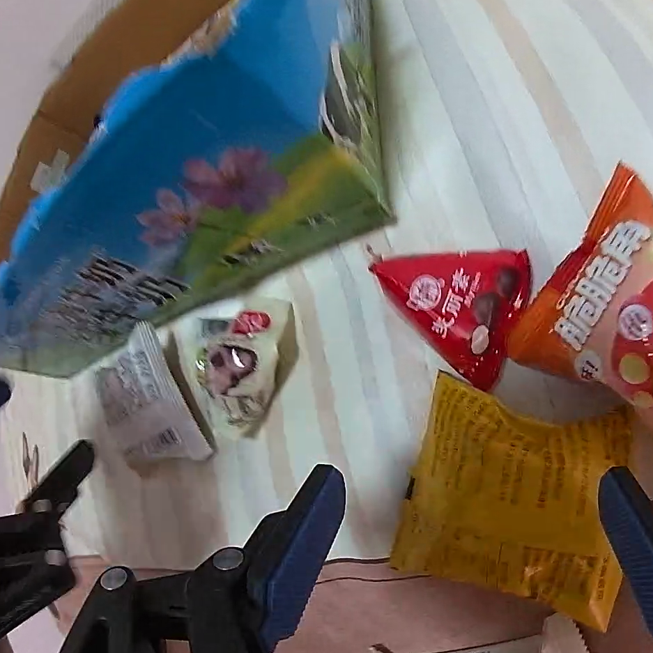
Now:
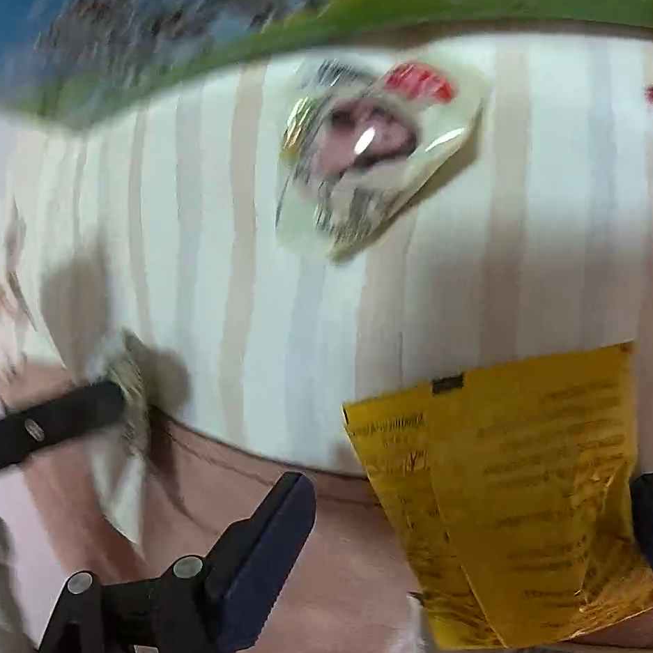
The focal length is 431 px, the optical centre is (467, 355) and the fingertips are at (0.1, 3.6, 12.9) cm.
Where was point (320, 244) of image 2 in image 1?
[234, 431]
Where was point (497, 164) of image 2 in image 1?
[309, 350]
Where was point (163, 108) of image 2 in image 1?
[122, 356]
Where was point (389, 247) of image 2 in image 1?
[273, 420]
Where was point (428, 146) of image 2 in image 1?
[263, 361]
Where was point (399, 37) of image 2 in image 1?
[243, 287]
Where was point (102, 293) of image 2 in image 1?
[109, 484]
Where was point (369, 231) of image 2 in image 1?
[258, 415]
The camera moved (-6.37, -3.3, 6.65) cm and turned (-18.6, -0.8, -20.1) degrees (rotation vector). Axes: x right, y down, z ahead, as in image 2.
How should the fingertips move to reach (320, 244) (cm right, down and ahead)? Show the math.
In image 1: (234, 431)
Lens distortion: too large to triangulate
Estimated depth ~ 12.7 cm
Right of the camera ~ -4.6 cm
Down from the camera ~ -3.5 cm
Offset = (right, down, depth) - fingertips = (-4.6, -3.5, 12.7) - (0.1, 3.6, 12.9) = (-4.7, -7.1, -0.2) cm
Would the fingertips close on that exact spot? no
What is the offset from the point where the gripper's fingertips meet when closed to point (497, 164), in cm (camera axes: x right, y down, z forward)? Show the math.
In image 1: (309, 350)
Lens distortion: too large to triangulate
Estimated depth ~ 11.1 cm
Right of the camera ~ 0.9 cm
Down from the camera ~ -5.3 cm
Offset = (right, down, depth) - fingertips = (0.9, -5.3, 11.1) - (0.1, 3.6, 12.9) = (0.8, -8.9, -1.8) cm
Would the fingertips close on that exact spot? no
